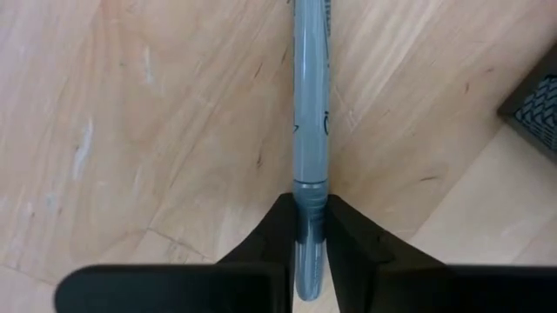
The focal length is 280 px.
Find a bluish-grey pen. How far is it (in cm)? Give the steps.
Location: (316, 136)
Edges: (293, 150), (327, 150)
Span in pixels = 327 - 293 = 34 px
Actual span ≈ 1.1 cm
Distance from the camera = focal length · actual span / span in pixels = 280 · 1.1 / 34 = 9.1 cm
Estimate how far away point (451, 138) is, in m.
0.10
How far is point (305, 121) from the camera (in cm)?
8.9
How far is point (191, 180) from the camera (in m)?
0.10
